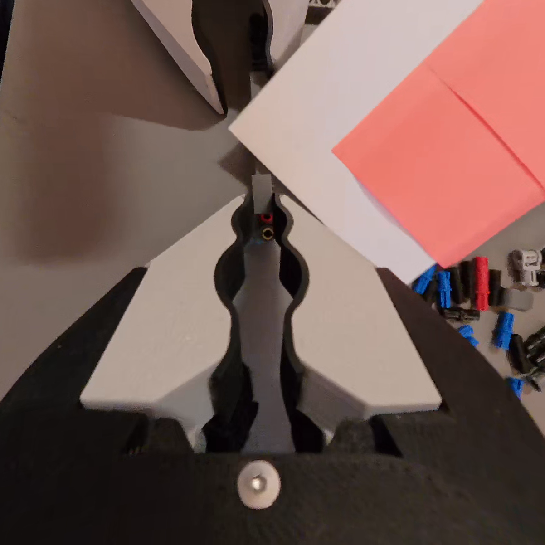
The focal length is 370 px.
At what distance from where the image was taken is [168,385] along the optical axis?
68 millimetres

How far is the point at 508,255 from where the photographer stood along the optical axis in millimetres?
168

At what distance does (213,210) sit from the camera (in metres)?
0.165

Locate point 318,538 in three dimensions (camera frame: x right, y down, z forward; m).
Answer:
(0.005, 0.032, 0.049)

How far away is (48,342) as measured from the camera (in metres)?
0.168

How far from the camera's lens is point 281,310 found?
0.553 feet

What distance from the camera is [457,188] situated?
0.460 ft

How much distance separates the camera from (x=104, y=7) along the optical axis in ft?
0.516

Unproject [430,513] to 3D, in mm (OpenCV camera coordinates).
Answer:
(20, 30, 52)

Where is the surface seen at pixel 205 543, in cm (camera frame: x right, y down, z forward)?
(-0.8, 3.2, 4.8)

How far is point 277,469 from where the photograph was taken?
5.5cm

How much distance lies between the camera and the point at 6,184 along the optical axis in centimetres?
16.2
